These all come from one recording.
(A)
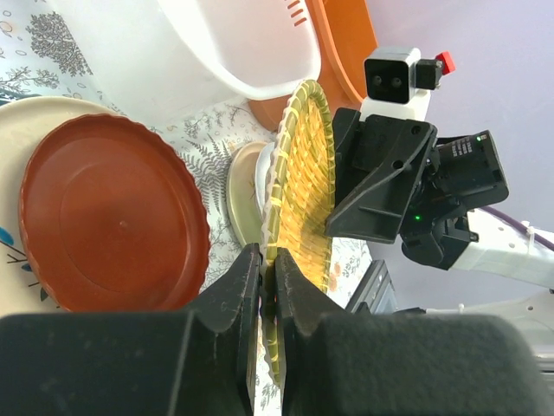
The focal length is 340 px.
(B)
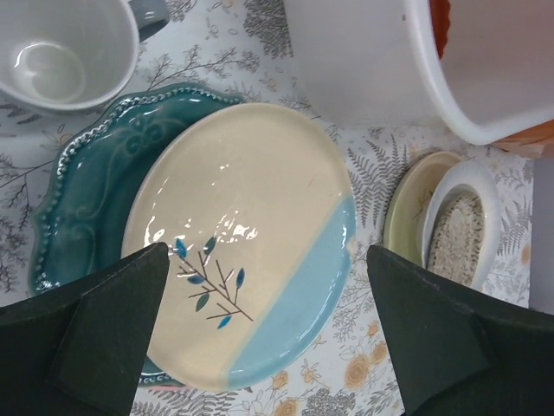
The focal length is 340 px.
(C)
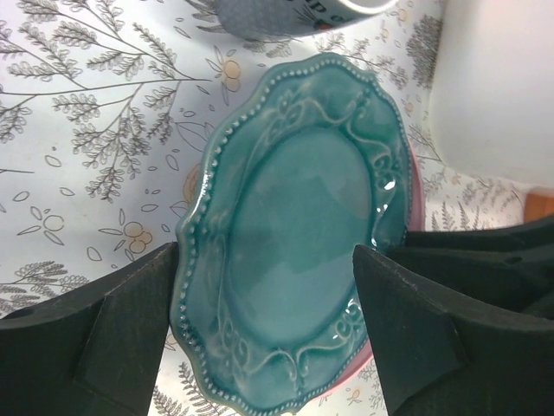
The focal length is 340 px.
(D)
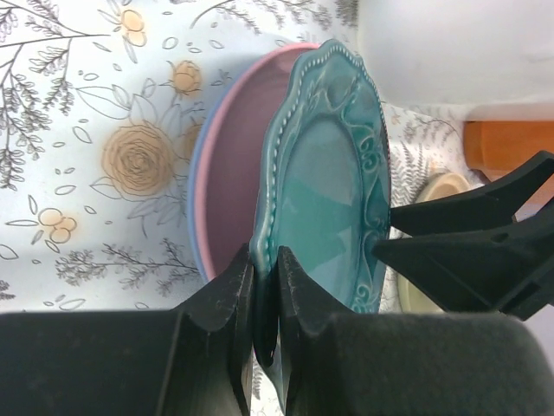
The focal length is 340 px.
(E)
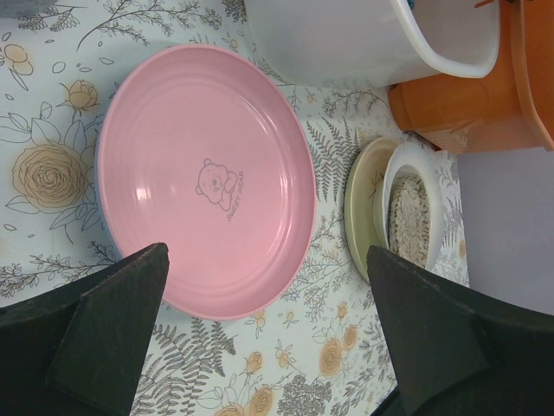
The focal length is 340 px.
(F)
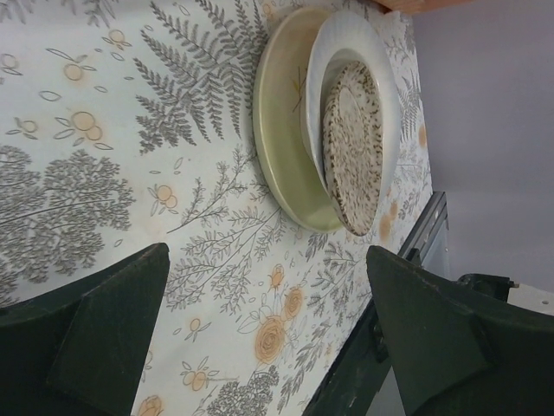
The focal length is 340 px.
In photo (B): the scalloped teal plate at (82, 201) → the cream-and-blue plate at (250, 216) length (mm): 106
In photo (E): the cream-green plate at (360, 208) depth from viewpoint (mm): 418
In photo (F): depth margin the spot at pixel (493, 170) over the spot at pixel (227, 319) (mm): 364
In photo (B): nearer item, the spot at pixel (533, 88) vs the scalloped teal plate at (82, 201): scalloped teal plate at (82, 201)
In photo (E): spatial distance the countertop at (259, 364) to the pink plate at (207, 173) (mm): 180
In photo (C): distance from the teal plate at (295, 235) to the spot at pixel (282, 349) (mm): 67
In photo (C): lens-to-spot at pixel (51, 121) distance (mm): 155
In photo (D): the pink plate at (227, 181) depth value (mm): 197
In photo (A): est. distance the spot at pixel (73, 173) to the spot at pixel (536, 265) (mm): 465
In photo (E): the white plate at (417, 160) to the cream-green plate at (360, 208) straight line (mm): 124
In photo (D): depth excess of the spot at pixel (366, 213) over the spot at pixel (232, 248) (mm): 63
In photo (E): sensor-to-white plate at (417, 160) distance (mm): 467
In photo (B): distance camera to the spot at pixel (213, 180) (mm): 218
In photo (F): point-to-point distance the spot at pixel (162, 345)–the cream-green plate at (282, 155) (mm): 169
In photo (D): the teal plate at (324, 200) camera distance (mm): 220
